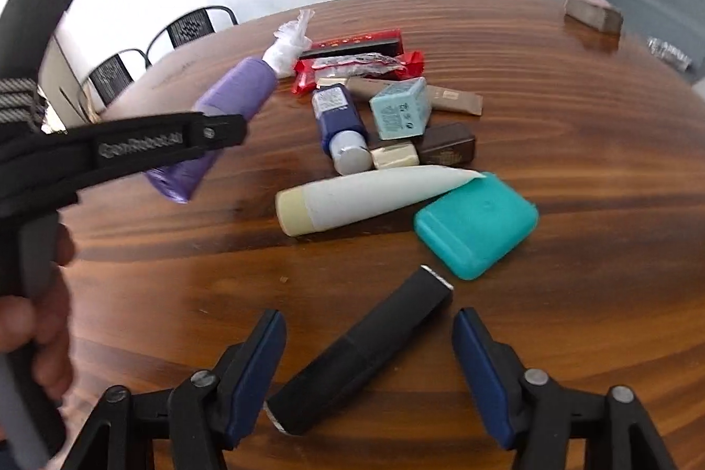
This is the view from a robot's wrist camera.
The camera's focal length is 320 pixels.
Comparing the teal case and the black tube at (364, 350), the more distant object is the teal case.
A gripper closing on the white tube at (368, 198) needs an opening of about 0.9 in.
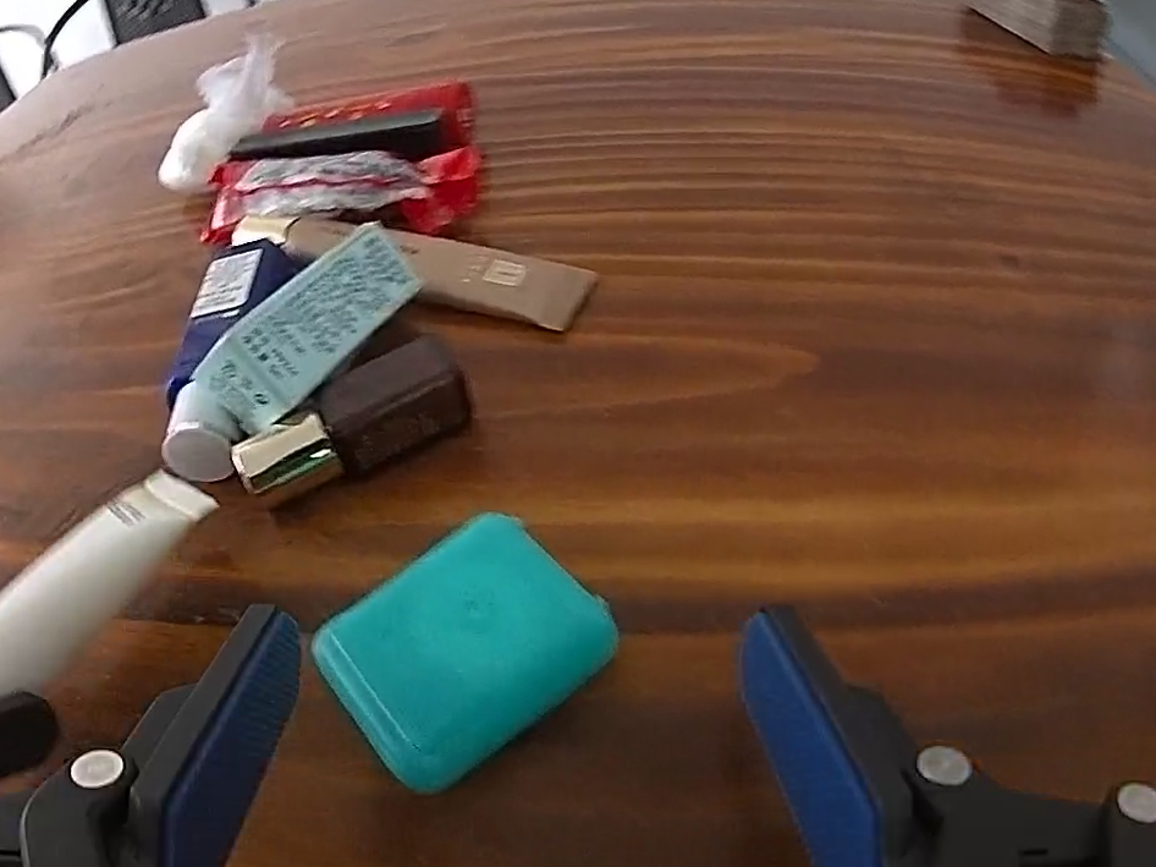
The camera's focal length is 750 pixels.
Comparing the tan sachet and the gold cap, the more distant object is the tan sachet.
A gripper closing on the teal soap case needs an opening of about 1.9 in.
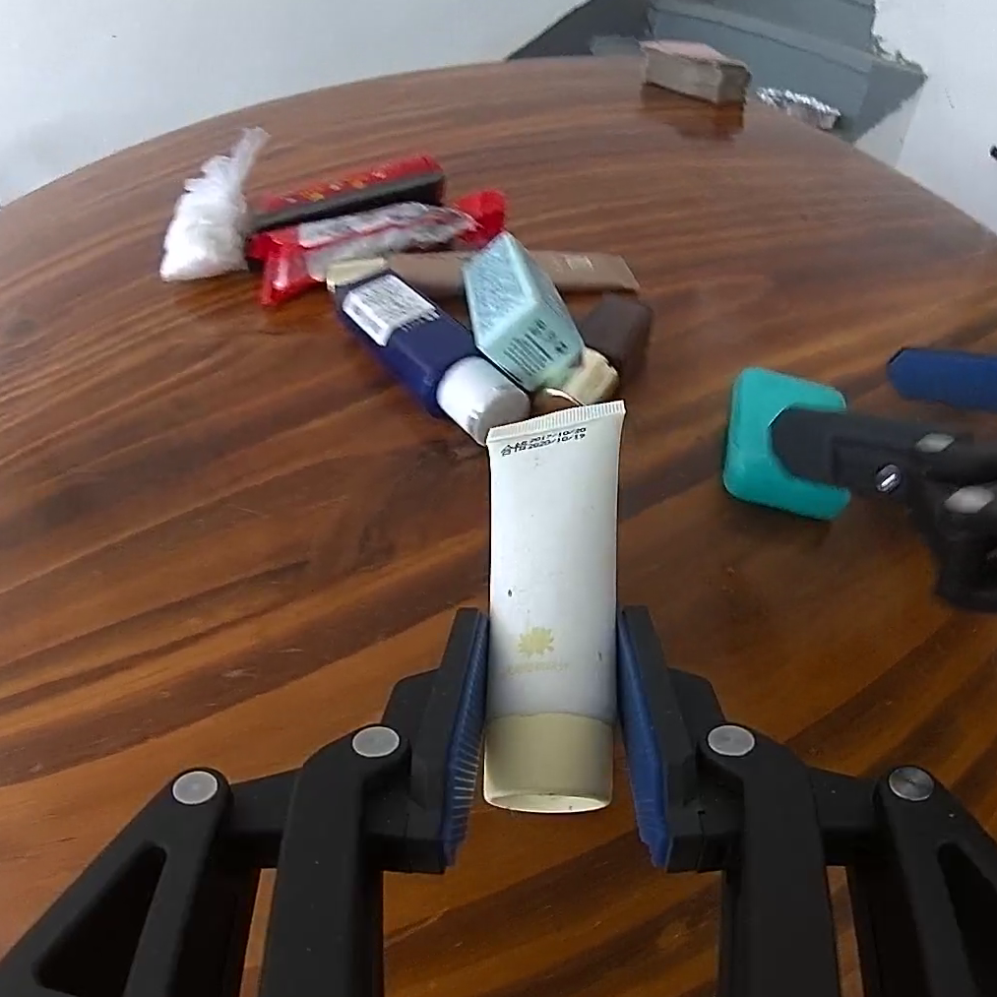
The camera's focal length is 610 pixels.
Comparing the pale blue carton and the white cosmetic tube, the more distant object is the pale blue carton.
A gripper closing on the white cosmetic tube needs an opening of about 0.9 in.
